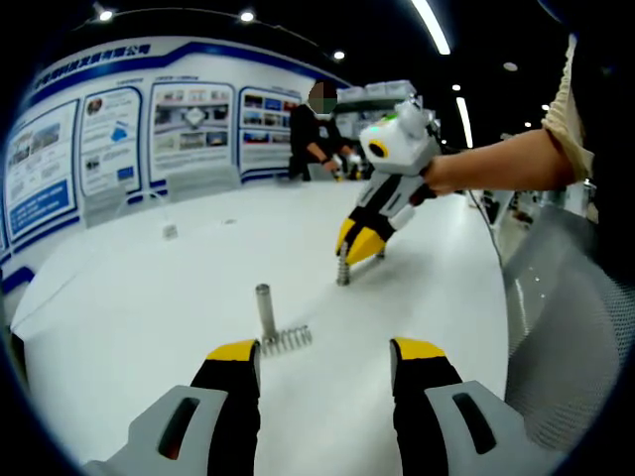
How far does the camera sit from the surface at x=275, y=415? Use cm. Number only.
10.6
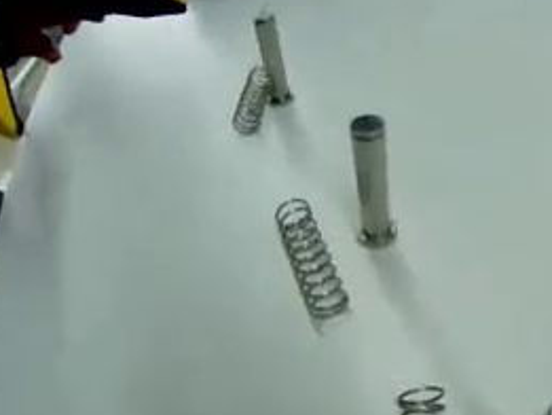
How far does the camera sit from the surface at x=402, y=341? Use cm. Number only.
14.7
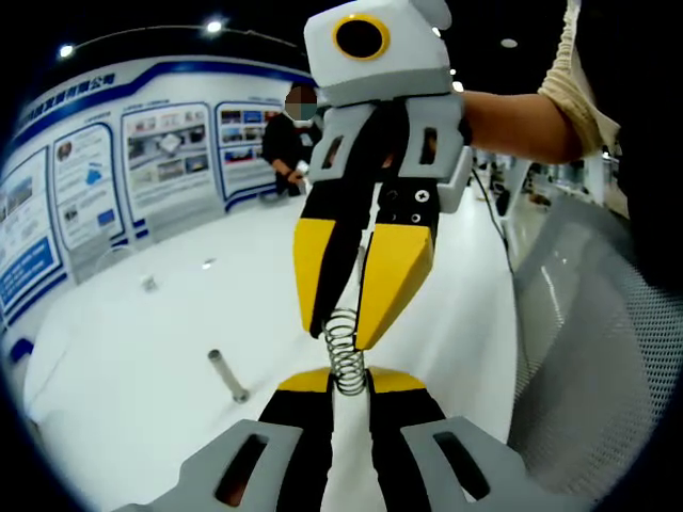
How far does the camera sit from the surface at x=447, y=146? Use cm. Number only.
8.0
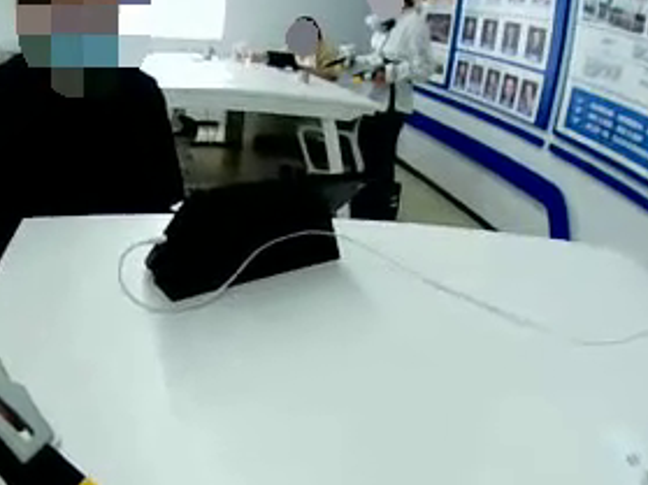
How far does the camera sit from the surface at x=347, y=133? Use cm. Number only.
230.2
